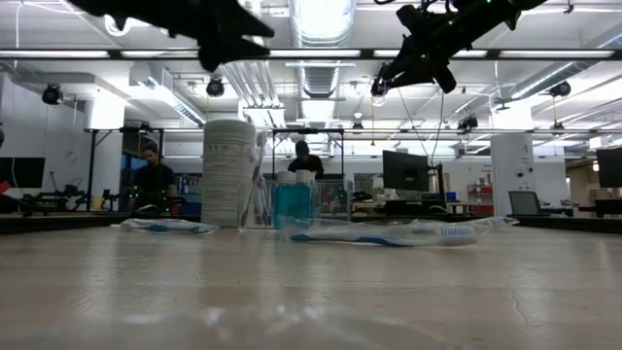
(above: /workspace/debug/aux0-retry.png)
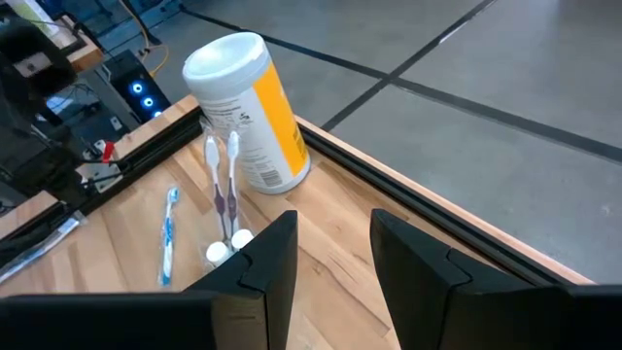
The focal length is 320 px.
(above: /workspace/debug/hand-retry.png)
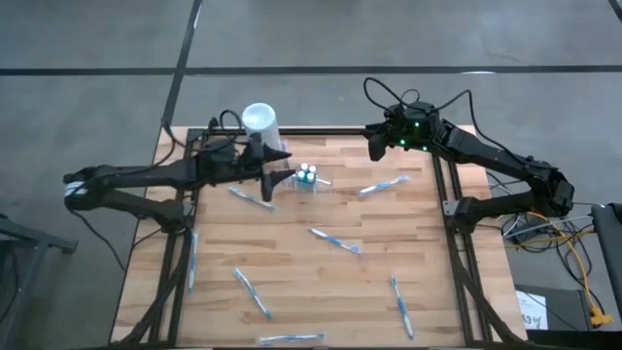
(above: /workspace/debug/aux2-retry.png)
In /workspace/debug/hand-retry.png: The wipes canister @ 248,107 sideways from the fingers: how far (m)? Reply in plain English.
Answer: About 0.083 meters left, I think.
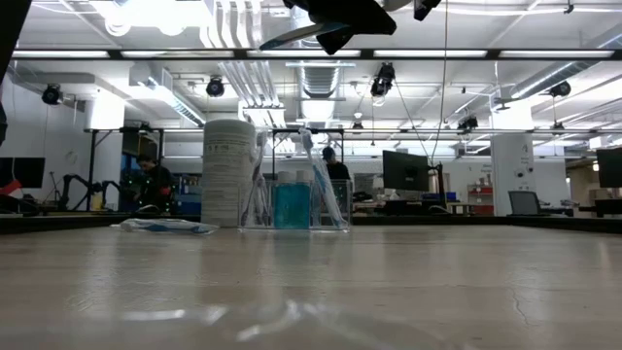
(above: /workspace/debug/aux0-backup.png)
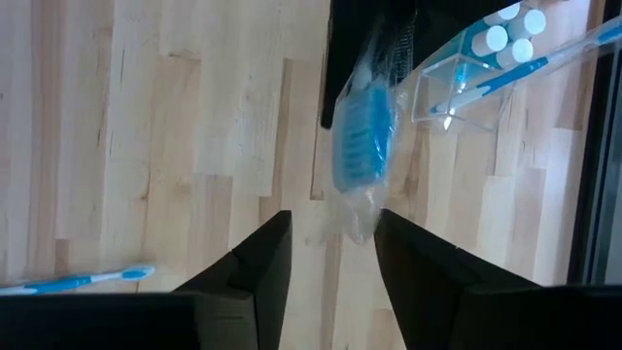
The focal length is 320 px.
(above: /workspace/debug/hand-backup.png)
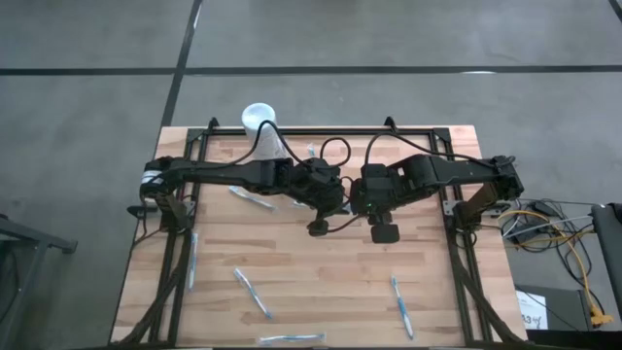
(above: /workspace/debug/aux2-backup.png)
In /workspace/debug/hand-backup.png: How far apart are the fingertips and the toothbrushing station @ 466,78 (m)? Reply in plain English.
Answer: I estimate 0.292 meters.
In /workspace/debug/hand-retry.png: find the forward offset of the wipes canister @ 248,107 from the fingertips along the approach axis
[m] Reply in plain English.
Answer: Close to 0.282 meters.
